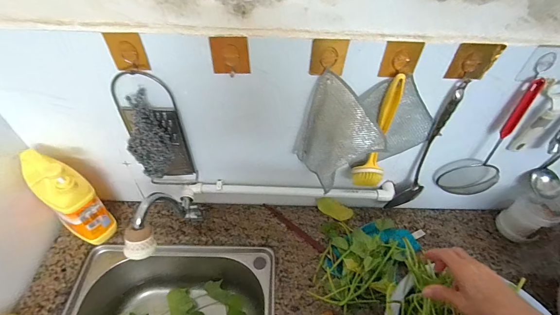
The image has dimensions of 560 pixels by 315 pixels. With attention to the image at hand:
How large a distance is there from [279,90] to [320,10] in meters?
0.231

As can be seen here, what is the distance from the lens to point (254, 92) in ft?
2.146

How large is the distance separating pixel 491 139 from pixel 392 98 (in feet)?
0.824

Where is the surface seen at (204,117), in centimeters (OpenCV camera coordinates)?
(-16.7, -8.8, 66.2)

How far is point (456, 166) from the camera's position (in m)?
0.656

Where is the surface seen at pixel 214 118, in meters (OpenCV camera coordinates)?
(-0.147, -0.087, 0.669)

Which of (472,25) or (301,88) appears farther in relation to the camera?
(301,88)

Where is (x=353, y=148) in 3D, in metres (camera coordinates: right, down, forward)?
(0.125, -0.016, 0.504)

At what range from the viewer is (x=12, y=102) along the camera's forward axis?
0.533 metres

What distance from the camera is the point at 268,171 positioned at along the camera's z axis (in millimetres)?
713

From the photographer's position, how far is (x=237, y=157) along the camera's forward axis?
2.311 ft

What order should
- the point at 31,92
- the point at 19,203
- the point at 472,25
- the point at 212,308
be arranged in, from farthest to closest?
the point at 212,308, the point at 19,203, the point at 31,92, the point at 472,25

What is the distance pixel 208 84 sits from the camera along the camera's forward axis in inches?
25.03

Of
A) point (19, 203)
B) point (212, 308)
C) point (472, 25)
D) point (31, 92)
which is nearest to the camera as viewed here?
point (472, 25)

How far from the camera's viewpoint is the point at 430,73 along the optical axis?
19.62 inches

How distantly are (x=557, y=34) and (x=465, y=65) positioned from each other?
133 mm

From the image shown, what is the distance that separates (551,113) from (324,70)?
1.381 feet

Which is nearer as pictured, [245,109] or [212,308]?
[245,109]

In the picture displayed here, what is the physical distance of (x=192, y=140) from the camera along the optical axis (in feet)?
2.206

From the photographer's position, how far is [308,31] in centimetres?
46.0

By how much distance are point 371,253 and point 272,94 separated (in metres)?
0.409

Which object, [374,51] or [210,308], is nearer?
[374,51]

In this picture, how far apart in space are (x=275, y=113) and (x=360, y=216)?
340 millimetres
